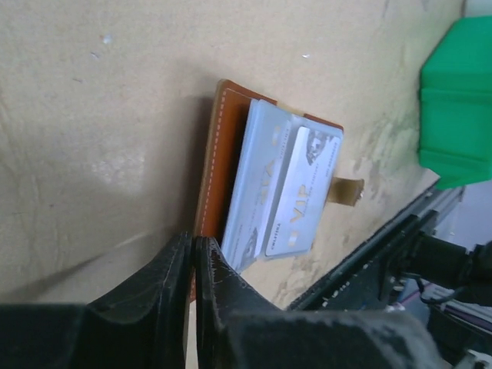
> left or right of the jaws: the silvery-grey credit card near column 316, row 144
Right
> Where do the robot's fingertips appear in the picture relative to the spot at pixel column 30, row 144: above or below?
Below
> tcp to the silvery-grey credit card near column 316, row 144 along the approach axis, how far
Approx. 0.080 m
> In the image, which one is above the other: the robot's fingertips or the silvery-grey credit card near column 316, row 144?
The silvery-grey credit card near column 316, row 144
